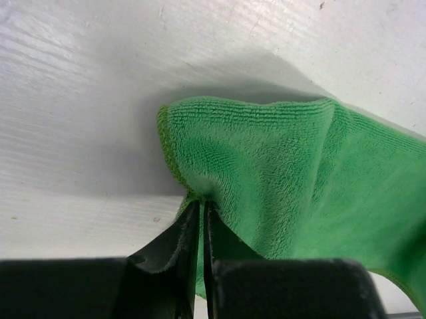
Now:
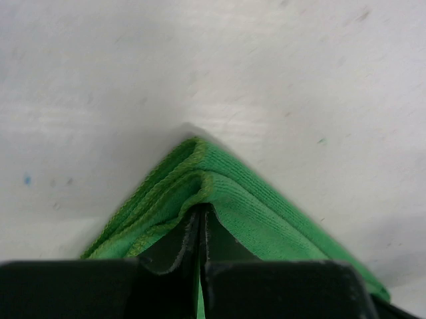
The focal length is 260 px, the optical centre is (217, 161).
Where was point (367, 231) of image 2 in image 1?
out of view
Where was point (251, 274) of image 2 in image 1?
on the gripper
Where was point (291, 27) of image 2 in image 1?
out of view
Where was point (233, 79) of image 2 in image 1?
out of view
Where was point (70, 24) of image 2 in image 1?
out of view
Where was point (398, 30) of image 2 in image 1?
out of view
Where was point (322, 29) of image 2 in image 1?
out of view
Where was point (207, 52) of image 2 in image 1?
out of view
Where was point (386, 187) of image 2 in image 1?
out of view
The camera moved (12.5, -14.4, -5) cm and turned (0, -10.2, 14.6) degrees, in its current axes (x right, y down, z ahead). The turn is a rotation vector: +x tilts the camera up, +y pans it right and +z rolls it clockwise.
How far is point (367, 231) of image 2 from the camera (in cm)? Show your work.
In image 1: out of view, so can't triangulate
Depth ~ 21.9 cm
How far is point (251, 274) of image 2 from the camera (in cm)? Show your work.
In image 1: it moves with the camera, so can't triangulate
Depth ~ 3.3 cm
